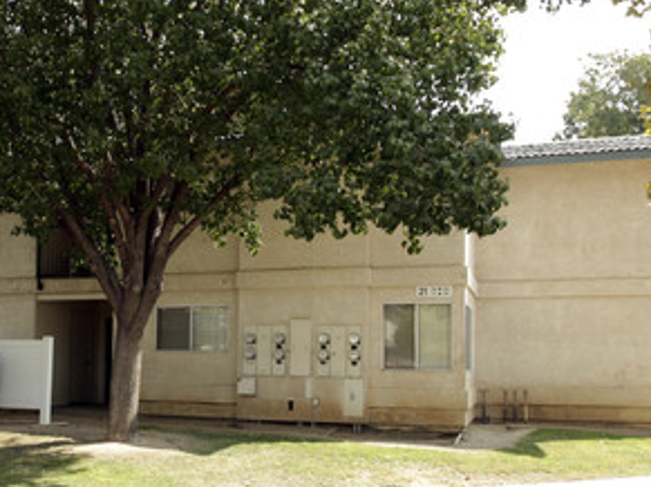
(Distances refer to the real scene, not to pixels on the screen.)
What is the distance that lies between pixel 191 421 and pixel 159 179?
655 cm

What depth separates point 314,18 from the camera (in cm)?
1173

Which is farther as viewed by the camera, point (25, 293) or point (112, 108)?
point (25, 293)

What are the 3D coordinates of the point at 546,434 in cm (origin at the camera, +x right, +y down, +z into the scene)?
(424, 375, 1722)

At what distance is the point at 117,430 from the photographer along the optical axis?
45.9 feet

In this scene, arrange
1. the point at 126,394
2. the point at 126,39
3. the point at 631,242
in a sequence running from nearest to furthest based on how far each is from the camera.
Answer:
1. the point at 126,39
2. the point at 126,394
3. the point at 631,242

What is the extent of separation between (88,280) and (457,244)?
27.6 ft

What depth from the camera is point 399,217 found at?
12.1 m

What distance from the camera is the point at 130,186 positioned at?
13.1m

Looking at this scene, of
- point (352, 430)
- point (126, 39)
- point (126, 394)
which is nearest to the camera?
point (126, 39)

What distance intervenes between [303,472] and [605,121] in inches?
1308

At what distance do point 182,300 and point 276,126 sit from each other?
320 inches

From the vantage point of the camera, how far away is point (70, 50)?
40.5 feet

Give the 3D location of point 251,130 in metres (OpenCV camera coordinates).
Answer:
(-1.09, -1.62, 12.47)

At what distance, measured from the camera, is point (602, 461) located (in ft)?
46.6

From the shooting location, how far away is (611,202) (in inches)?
808

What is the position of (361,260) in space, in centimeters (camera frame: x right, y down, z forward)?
(70, 37, 1823)

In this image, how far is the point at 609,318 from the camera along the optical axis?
20.2 meters

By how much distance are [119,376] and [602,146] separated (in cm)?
1235

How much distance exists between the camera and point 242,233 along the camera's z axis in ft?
56.3

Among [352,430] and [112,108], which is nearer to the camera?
[112,108]

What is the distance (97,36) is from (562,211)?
12.4 m
